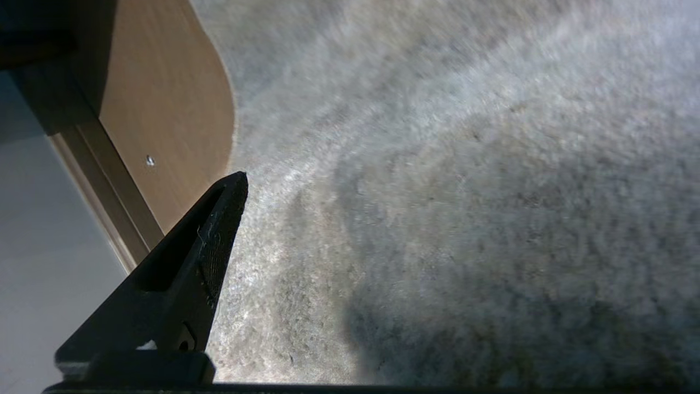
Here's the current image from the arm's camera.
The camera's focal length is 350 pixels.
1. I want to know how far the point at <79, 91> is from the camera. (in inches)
22.4
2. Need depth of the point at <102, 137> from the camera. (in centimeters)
56.6
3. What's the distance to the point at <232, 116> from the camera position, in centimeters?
32.7
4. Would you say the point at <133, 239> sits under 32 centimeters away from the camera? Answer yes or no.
no
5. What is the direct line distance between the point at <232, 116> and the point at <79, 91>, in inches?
16.6
